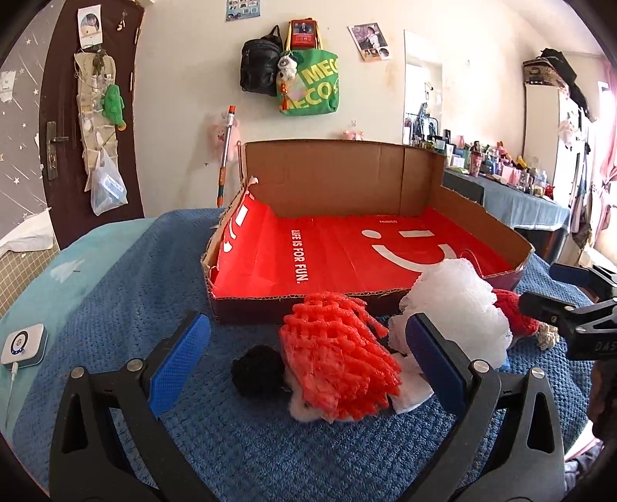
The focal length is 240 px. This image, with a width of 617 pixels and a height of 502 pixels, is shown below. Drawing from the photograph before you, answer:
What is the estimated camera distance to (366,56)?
105.7 cm

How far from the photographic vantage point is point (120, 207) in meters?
1.078

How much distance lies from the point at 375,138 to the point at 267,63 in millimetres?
770

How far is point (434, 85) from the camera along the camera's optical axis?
1.142m

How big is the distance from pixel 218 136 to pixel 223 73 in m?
0.404

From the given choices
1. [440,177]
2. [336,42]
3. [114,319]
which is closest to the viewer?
[114,319]

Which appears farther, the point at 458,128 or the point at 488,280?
the point at 458,128

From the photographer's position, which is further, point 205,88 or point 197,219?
point 205,88

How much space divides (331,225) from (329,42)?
131.0 centimetres

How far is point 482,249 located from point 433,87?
1.479 m

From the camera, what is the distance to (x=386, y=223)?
0.414 metres

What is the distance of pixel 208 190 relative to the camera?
1.361 m

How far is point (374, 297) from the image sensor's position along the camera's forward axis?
0.178m

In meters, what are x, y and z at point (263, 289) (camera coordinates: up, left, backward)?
(-0.042, 0.042, -0.229)

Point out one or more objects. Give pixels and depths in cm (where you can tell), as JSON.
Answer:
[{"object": "cardboard box", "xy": [247, 305], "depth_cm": 17.5}, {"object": "black pompom", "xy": [258, 371], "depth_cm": 13.2}, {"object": "white mesh pouf", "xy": [451, 305]}, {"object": "orange foam net", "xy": [339, 359]}]

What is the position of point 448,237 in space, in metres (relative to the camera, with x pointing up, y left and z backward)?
(0.016, -0.245, -0.358)

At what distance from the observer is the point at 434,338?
81mm

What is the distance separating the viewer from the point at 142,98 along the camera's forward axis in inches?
40.27
